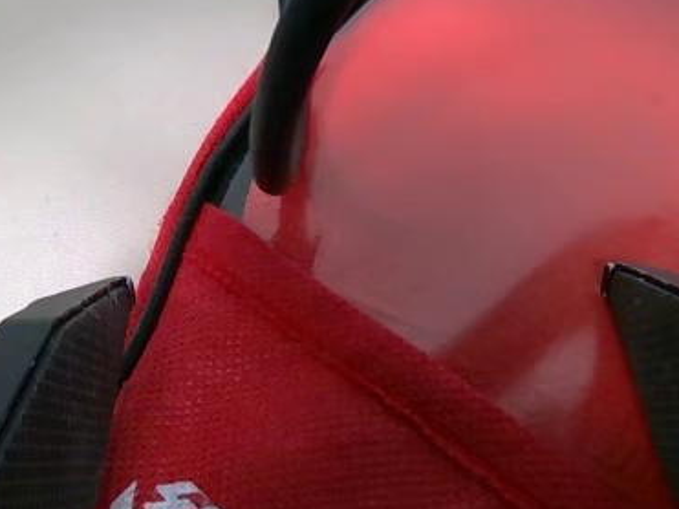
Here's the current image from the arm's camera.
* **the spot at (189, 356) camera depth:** 3.9 inches
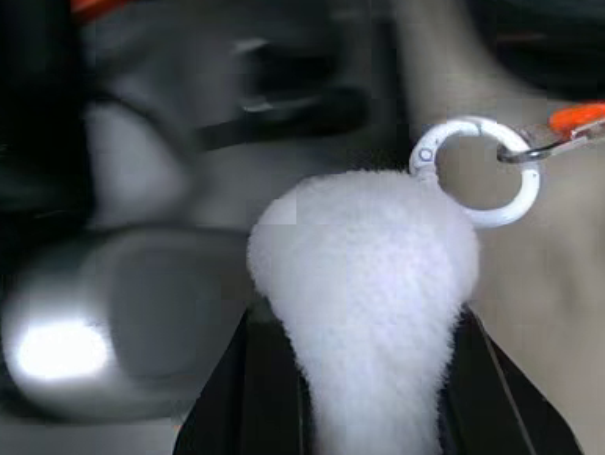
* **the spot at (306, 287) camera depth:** 3.0 inches
